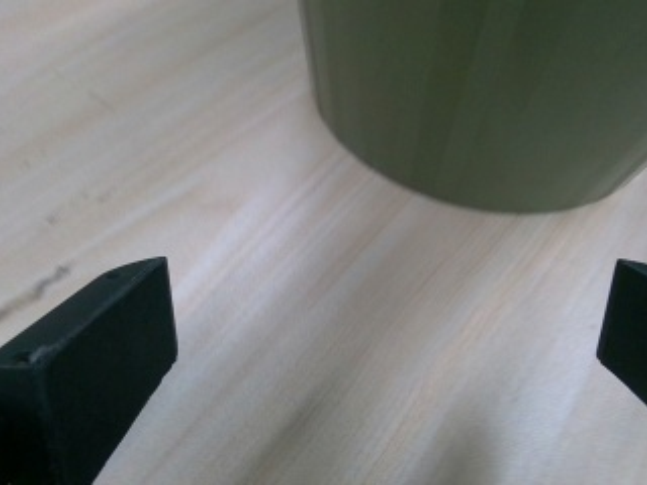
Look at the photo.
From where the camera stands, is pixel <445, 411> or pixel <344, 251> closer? pixel <445, 411>
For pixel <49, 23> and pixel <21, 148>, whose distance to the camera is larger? pixel <49, 23>
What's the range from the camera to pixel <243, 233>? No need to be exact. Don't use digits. six inches
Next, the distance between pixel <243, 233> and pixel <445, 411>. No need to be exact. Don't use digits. four inches
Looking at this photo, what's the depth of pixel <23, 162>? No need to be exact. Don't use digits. seven inches
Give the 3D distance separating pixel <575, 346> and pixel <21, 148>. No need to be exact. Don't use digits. nine inches
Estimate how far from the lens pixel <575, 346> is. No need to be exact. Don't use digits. five inches
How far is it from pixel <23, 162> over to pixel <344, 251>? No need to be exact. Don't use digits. five inches
